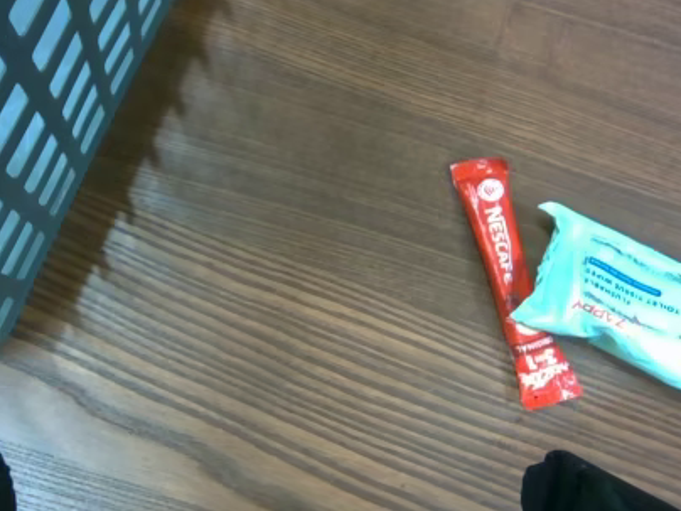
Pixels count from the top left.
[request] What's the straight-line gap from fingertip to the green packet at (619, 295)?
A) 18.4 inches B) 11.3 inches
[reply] B
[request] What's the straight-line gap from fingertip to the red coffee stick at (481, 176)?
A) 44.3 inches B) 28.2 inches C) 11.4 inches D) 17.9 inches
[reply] C
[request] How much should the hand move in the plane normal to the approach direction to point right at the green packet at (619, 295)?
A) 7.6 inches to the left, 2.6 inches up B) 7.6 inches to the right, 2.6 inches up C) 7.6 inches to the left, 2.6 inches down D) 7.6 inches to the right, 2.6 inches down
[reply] D
